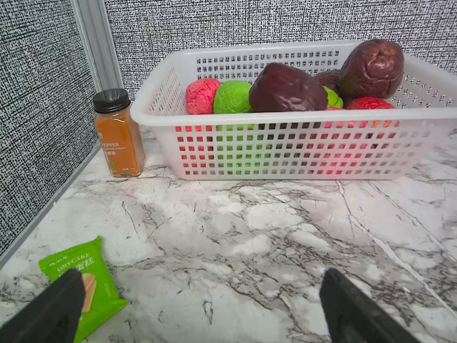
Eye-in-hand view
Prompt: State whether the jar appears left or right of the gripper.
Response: Left

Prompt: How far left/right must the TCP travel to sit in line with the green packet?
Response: Left 73 millimetres

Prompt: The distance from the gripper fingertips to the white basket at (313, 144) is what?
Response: 201 millimetres

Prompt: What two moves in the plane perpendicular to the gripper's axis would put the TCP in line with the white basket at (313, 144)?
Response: Right 120 millimetres and down 27 millimetres

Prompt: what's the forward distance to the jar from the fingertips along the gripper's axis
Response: 203 millimetres

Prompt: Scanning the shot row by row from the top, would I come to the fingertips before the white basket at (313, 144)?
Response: No

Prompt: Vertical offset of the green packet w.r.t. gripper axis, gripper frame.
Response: Down 103 millimetres

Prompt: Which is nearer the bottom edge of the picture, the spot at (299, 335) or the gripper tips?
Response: The spot at (299, 335)

